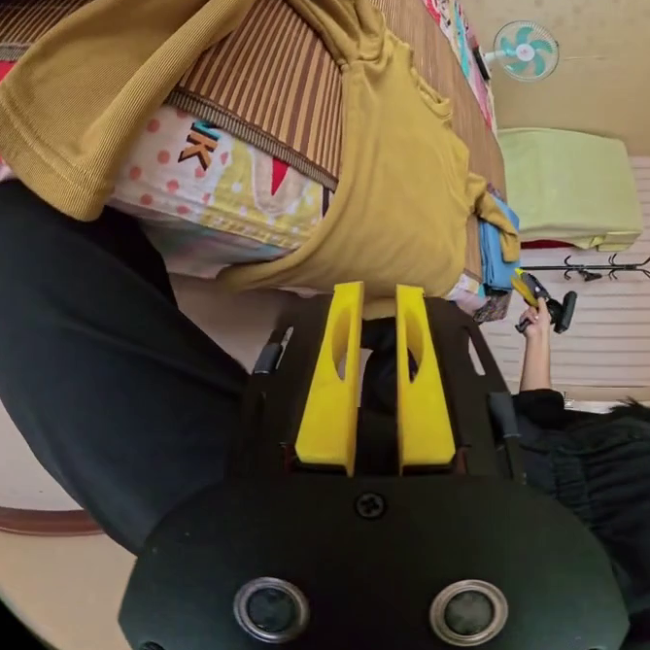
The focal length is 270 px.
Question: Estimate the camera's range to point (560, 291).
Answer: Approx. 2102 mm.

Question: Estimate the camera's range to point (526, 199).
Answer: Approx. 1890 mm.

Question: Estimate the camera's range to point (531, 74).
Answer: Approx. 917 mm.

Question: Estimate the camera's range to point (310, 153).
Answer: Approx. 267 mm.

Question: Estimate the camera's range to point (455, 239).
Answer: Approx. 621 mm.

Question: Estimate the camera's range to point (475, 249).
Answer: Approx. 834 mm.

